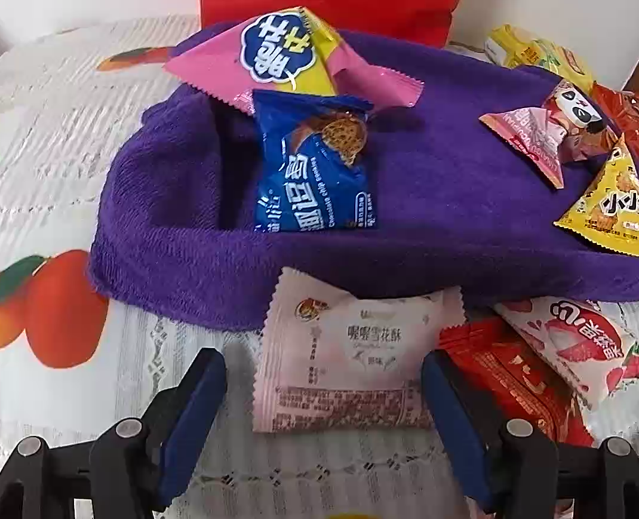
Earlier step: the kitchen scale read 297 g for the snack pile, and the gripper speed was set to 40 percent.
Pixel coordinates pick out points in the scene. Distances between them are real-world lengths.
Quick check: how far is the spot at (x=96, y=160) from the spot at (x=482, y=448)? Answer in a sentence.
The distance from the spot at (x=96, y=160) to the spot at (x=482, y=448) is 21.4 cm.
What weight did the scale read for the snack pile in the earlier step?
297 g
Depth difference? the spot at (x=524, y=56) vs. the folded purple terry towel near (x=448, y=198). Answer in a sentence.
The depth of the spot at (x=524, y=56) exceeds that of the folded purple terry towel near (x=448, y=198) by 13.1 cm.
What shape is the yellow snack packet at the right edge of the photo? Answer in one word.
Triangular
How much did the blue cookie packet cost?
Can't tell from the photo.
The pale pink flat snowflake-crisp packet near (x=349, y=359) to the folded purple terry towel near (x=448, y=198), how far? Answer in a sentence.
The folded purple terry towel near (x=448, y=198) lies at a distance from the pale pink flat snowflake-crisp packet near (x=349, y=359) of about 11.5 cm.
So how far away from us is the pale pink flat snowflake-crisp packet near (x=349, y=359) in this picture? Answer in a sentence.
The depth of the pale pink flat snowflake-crisp packet near (x=349, y=359) is 11.2 cm.
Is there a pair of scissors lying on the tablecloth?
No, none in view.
